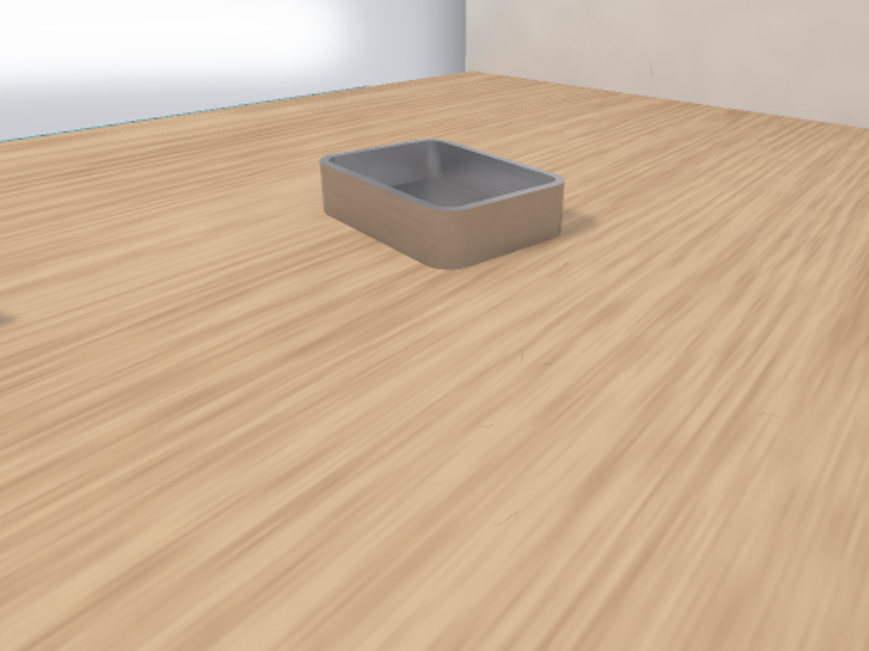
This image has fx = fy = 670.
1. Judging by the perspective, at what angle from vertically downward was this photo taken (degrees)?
approx. 61°
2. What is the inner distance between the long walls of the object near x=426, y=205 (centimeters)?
approx. 7.9 cm
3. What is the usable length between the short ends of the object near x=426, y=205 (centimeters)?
approx. 10.8 cm
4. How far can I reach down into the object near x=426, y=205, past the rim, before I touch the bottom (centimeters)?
approx. 2.4 cm
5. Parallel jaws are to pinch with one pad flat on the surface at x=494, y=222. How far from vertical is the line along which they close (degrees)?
approx. 90°
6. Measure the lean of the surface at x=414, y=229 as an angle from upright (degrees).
approx. 0°
